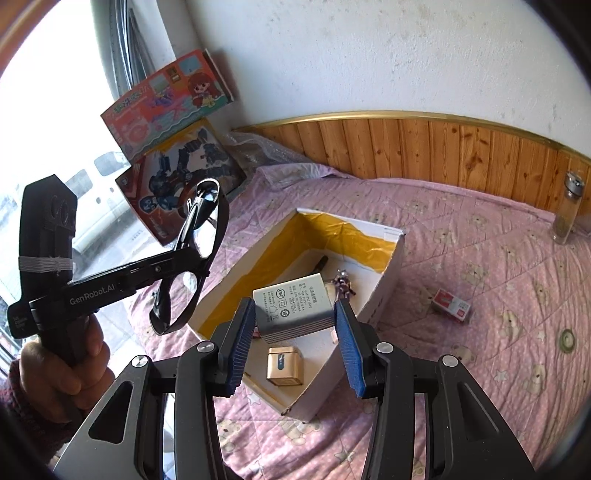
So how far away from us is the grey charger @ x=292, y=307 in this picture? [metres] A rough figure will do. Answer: 0.12
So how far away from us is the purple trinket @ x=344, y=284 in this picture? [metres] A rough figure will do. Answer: 0.40
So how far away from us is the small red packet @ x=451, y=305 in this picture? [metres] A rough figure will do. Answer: 0.30
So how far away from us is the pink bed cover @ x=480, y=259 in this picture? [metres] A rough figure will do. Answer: 0.36
